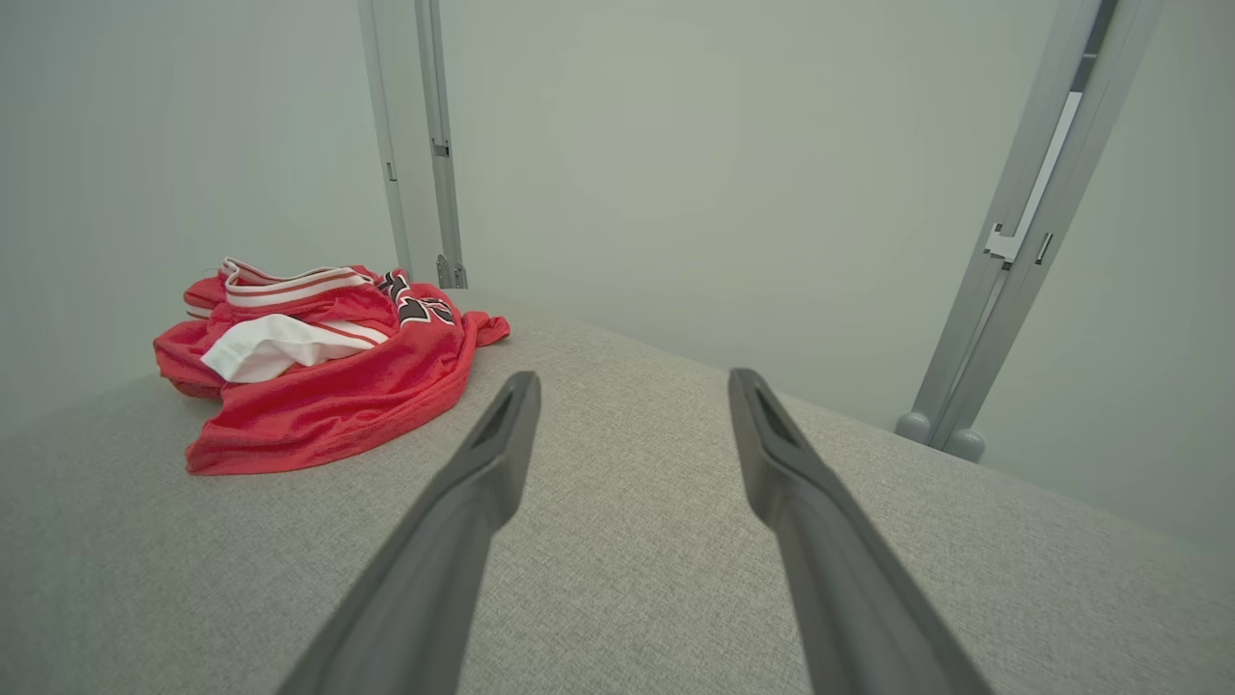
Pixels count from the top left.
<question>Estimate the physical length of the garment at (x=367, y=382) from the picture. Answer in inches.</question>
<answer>About 8.7 inches.</answer>
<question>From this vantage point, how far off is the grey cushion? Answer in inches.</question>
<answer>I'd estimate 9.4 inches.</answer>
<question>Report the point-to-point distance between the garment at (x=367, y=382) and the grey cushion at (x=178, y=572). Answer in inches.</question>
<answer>Somewhere around 5.7 inches.</answer>
